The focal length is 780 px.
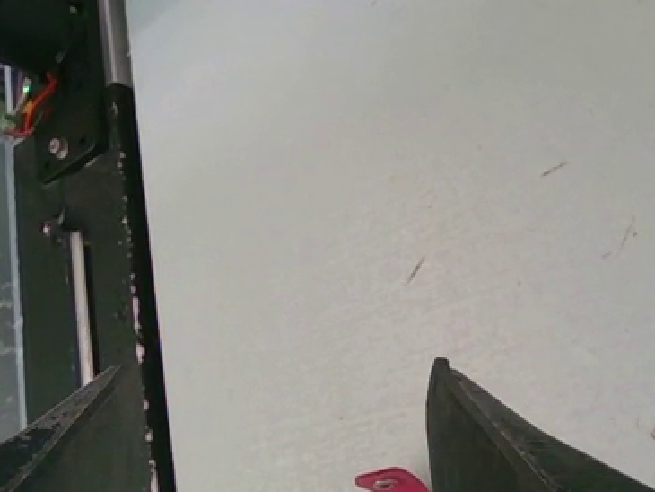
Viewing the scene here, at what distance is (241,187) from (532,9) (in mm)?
169

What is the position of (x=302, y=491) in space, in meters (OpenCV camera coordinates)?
(-0.012, 0.114, 0.354)

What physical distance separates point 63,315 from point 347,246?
0.222 meters

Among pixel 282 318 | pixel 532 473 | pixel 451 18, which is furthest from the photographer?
pixel 282 318

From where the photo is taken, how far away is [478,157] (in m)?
0.326

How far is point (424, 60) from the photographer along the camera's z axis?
1.155 ft

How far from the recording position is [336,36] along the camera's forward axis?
0.387m

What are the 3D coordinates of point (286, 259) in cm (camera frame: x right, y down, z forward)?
(-2.1, 0.7, 38.4)

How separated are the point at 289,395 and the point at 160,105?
0.661 feet

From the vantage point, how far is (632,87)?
0.958 ft

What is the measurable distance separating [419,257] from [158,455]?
0.629 feet

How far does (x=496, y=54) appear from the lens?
12.99 inches

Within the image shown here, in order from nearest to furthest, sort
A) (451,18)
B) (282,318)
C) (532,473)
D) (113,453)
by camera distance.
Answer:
(532,473) < (113,453) < (451,18) < (282,318)

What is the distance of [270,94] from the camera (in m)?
0.410

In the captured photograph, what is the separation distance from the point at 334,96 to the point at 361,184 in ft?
0.161

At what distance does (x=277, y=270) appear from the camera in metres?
0.386

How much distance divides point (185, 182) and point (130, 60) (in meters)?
0.117

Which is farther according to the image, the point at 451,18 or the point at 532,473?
the point at 451,18

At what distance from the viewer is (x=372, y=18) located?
37.5 centimetres

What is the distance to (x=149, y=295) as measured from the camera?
17.72 inches

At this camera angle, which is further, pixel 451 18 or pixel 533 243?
pixel 451 18

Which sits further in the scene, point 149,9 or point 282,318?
point 149,9

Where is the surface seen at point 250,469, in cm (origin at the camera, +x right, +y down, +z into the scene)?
(-3.9, 11.1, 37.6)
